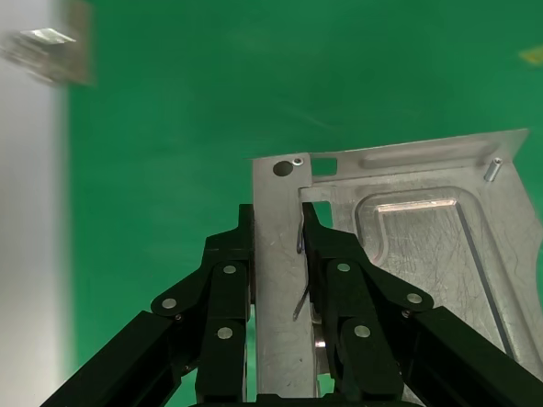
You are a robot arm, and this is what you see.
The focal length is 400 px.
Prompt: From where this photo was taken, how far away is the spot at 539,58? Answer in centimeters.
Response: The camera is 23.9cm from the spot at 539,58.

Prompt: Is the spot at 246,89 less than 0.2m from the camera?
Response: no

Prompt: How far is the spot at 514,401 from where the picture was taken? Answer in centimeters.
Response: Maybe 7.9cm.

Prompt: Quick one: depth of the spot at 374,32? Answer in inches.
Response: It's 10.4in away.

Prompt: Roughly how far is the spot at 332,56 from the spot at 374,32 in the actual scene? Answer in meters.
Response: Straight line: 0.031m.

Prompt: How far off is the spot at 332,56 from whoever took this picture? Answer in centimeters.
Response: Estimated at 26.5cm.

